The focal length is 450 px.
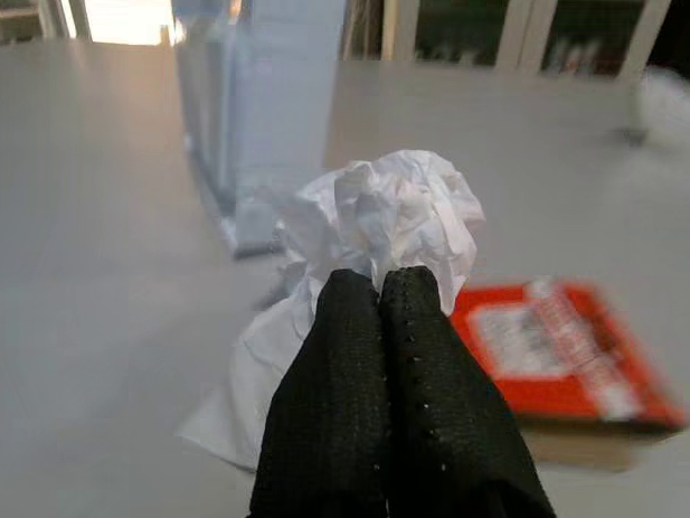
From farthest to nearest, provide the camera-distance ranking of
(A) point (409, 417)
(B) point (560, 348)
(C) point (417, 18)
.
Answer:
(C) point (417, 18) > (B) point (560, 348) > (A) point (409, 417)

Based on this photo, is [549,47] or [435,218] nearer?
[435,218]

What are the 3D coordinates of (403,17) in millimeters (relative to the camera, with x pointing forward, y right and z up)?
(1073, 141, 585)

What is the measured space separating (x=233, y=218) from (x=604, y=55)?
4.231 feet

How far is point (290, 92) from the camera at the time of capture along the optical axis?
138 millimetres

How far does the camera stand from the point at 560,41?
1.109m

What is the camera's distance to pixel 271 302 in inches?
5.12

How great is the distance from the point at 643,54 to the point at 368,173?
1.329 meters

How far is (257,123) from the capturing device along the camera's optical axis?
139 millimetres

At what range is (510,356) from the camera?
0.111 m

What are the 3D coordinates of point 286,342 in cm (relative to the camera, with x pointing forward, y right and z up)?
(11.8, -1.5, -2.2)

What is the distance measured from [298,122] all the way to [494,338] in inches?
3.48

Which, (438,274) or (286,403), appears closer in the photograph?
(286,403)

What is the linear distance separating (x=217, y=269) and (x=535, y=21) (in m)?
1.207

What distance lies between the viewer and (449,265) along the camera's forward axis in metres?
0.119

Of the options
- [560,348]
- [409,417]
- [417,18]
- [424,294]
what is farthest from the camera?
[417,18]

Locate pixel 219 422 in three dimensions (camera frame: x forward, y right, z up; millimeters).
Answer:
(91, -26, -33)

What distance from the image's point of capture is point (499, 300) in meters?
0.125

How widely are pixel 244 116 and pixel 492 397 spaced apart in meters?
0.110

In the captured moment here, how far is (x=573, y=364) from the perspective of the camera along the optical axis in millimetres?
112

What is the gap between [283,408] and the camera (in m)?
0.063

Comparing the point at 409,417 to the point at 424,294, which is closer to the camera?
the point at 409,417

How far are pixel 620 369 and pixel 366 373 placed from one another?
8.1 centimetres
